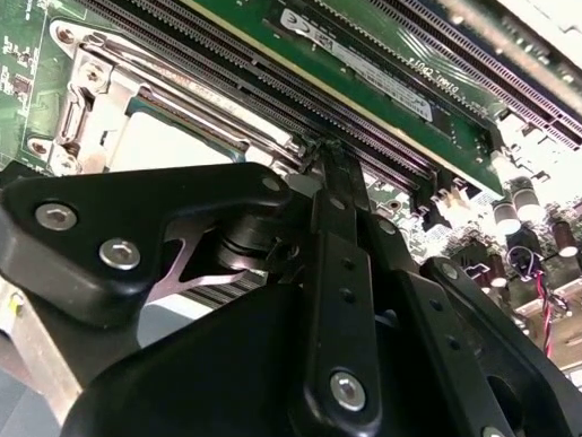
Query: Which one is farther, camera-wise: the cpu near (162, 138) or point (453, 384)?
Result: The cpu near (162, 138) sits farther back.
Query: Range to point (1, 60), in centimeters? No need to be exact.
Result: Point (1, 60) sits about 15 cm away.
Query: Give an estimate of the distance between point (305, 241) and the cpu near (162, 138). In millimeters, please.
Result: roughly 78 mm
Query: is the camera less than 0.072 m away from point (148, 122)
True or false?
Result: false
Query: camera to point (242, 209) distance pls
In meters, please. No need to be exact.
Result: That's 0.10 m.
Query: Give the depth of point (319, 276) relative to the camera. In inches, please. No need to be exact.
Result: Point (319, 276) sits about 3 in away.
